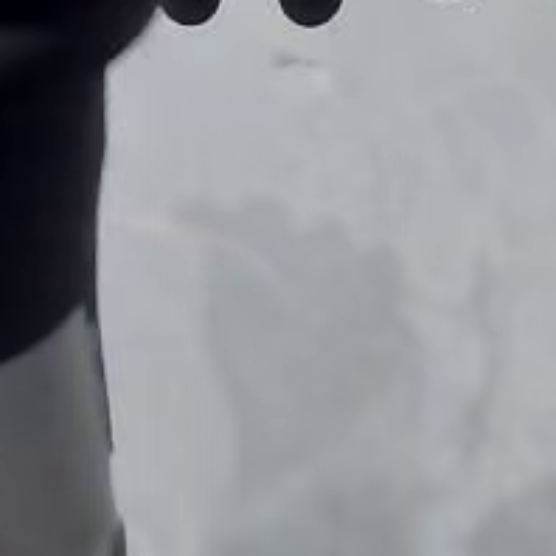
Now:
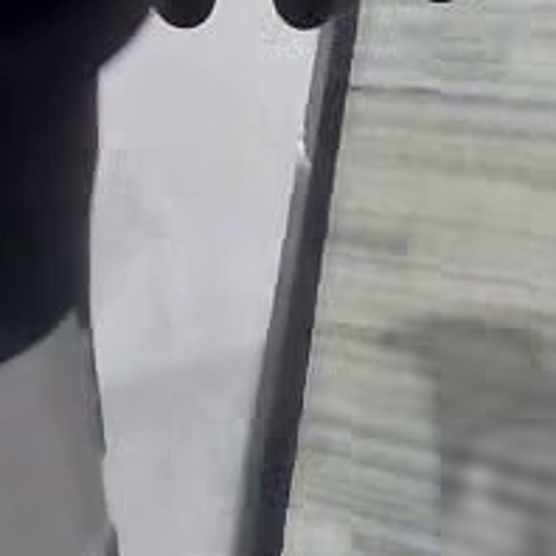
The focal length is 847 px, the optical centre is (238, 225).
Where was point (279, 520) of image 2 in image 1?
out of view
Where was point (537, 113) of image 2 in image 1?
out of view
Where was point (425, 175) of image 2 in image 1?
out of view
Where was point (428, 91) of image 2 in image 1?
out of view
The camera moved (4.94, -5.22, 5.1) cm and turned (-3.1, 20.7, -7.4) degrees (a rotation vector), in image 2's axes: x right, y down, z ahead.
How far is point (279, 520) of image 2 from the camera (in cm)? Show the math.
In image 1: out of view, so can't triangulate
Estimated depth ≈ 64.3 cm
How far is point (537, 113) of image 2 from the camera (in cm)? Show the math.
In image 1: out of view, so can't triangulate
Estimated depth ≈ 63.3 cm
